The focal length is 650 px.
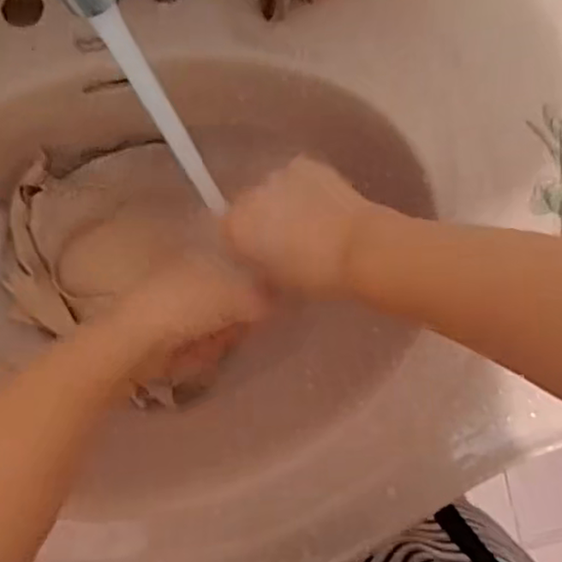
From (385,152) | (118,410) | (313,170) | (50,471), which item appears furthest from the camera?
(118,410)

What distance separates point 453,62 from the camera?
1.431 ft

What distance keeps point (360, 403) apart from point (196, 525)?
135 millimetres

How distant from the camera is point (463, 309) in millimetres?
343

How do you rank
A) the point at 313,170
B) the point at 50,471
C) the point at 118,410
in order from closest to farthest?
the point at 50,471, the point at 313,170, the point at 118,410

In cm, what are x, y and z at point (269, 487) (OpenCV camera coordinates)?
(-0.8, 13.5, 43.7)

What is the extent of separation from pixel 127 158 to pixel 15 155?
0.082 m

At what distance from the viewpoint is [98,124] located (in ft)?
1.582

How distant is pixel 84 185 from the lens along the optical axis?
0.504 m

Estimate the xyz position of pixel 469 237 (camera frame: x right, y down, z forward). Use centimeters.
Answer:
(9.9, -2.3, 33.8)

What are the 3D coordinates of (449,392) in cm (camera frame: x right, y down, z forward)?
(11.1, 7.3, 43.1)

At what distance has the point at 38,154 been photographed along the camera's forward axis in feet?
1.571

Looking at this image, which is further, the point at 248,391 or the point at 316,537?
the point at 248,391

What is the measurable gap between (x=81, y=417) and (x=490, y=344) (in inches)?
8.40

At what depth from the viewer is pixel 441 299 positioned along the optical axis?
0.350 meters

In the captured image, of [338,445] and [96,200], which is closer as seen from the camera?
[338,445]

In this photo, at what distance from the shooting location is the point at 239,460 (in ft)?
1.480

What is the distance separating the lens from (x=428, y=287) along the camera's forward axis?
0.353m

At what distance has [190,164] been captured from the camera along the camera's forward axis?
0.342m

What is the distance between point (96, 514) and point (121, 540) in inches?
0.93

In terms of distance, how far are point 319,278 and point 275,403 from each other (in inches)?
5.06

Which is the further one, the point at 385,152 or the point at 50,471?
the point at 385,152

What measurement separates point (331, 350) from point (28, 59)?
295mm
